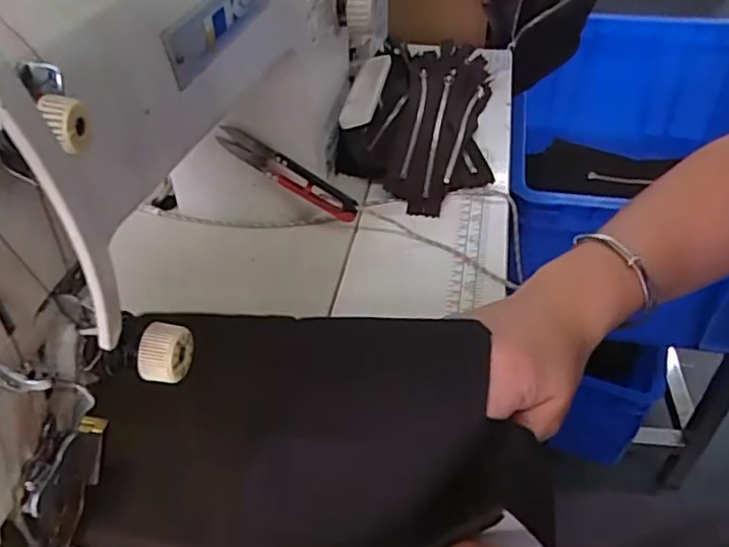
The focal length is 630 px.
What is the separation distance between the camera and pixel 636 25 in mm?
907

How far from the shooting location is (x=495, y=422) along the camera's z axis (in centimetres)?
29.7

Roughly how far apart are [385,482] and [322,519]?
0.105ft

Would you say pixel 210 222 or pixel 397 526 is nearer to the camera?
pixel 397 526

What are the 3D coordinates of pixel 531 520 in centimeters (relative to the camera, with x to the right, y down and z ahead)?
(7.4, 11.0, 28.0)

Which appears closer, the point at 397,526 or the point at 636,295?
the point at 397,526

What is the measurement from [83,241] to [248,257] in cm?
30.5

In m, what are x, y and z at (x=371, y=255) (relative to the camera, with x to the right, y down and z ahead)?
(0.005, -0.013, 0.451)

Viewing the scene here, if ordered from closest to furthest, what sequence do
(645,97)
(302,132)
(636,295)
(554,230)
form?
(636,295)
(302,132)
(554,230)
(645,97)

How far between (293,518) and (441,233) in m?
0.25

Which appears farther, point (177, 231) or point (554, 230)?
point (554, 230)

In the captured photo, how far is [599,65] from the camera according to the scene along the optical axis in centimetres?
92.9

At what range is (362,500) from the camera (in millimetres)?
280

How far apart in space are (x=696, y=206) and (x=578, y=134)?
0.66 metres

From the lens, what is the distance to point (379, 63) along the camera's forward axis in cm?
53.4

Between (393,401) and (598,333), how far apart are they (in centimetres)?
12.6

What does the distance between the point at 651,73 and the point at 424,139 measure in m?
0.60

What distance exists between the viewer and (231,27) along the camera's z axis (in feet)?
0.95

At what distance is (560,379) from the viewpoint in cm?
31.0

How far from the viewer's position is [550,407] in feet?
1.03

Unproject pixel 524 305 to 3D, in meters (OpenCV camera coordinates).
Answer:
(0.088, 0.018, 0.345)

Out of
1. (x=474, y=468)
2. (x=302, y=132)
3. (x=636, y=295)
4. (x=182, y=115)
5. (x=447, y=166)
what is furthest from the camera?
(x=447, y=166)

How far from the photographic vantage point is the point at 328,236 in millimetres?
472
